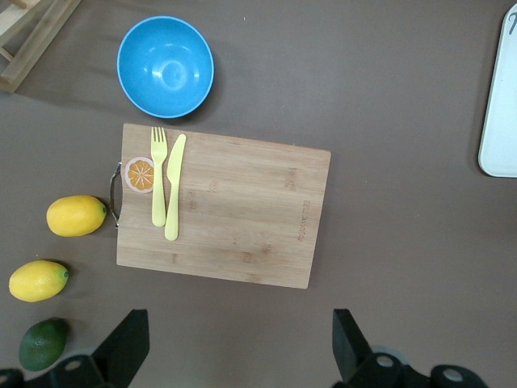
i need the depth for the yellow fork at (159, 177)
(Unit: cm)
It's about 50 cm away.
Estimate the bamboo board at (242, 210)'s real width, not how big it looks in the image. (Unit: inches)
Close to 13 in.
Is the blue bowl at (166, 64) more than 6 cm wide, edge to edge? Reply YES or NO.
YES
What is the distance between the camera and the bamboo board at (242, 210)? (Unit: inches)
It's about 20 in away.
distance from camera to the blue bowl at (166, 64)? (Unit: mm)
Approximately 472 mm.
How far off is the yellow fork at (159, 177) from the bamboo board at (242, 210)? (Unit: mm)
Straight line: 142 mm.
